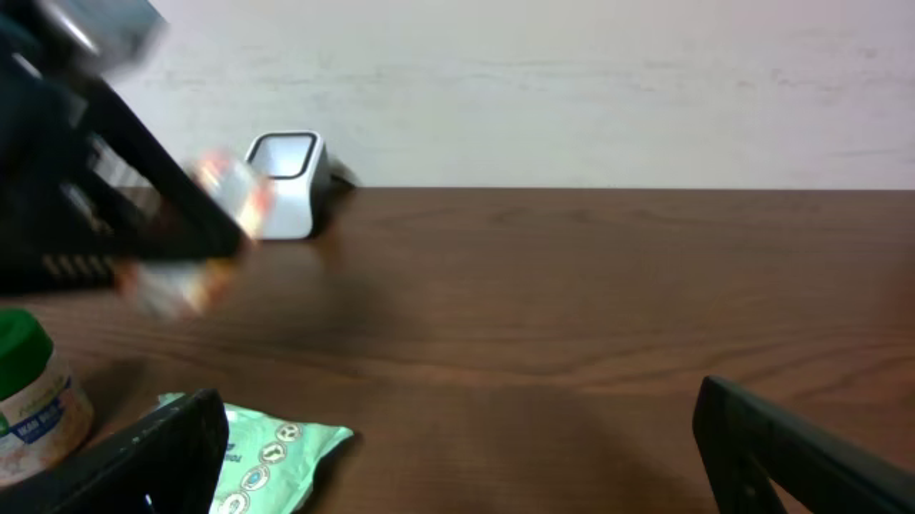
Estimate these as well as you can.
Which way, up or down in its own camera frame, should the end effector shift to point directly at the teal packet at [278, 449]? Return JSON. Answer: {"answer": "down"}
How much further along its pointing direction must the tool tip go to reach the level of the teal packet at [278, 449] in mm? Return JSON. Answer: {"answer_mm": 113}
How far does the green cap at [26, 347] sit to either side of the jaws in mm? Return JSON. Positive means right. Answer: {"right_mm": -233}
How far must the arm move sideways so the gripper is aligned with the teal packet at [278, 449] in mm? Return JSON. Positive means right. Answer: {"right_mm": -97}
Along the tool's pointing axis, how far past the tip is the green cap at [26, 347] in mm? Return JSON. Answer: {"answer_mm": 133}
